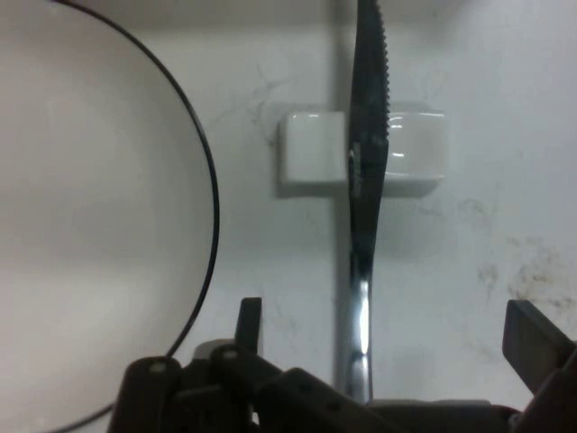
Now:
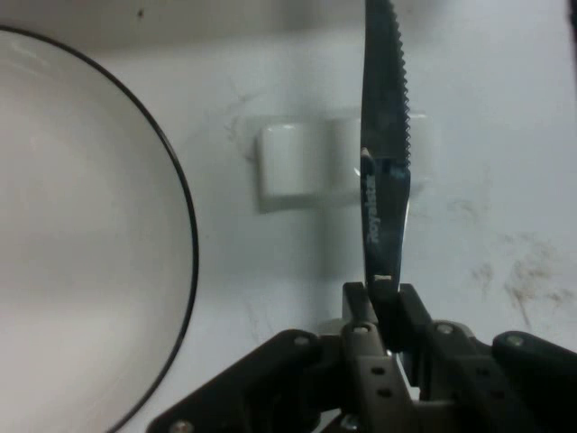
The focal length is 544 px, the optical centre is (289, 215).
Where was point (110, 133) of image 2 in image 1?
[139, 107]
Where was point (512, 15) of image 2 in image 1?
[536, 26]
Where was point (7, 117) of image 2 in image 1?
[42, 84]
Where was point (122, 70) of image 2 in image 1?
[155, 49]
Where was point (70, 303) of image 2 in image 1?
[87, 269]
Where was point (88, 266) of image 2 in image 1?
[108, 235]
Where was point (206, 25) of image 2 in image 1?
[240, 12]
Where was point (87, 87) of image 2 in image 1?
[122, 62]
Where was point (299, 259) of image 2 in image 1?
[311, 245]
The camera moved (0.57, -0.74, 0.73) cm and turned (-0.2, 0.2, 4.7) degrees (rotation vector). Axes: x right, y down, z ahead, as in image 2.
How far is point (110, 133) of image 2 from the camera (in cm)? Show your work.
In image 1: (139, 107)
Lens distortion: small
With the camera's turn undone = (139, 107) rotated by (0.2, -0.2, -4.7) degrees = (128, 118)
Shift in x = 128 - 110 = 18 px
Pixels from centre = 128 - 289 = -161 px
Depth = (focal length * move right - pixels from centre * move ahead) / shift = (544 * 0.57 - (-161) * 0.73) / 18 = (310.08 - (-117.53)) / 18 = 427.61 / 18 = 23.8 cm
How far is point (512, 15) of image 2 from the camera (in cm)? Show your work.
In image 1: (536, 26)
Lens distortion: small
With the camera's turn undone = (536, 26) rotated by (0.2, -0.2, -4.7) degrees = (518, 5)
Shift in y = 5 - 15 = -10 px
Pixels from centre = 5 - 215 = -210 px
Depth = (focal length * move down - pixels from centre * move ahead) / shift = (544 * (-0.74) - (-210) * 0.73) / (-10) = (-402.56 - (-153.3)) / (-10) = -249.26 / (-10) = 24.9 cm
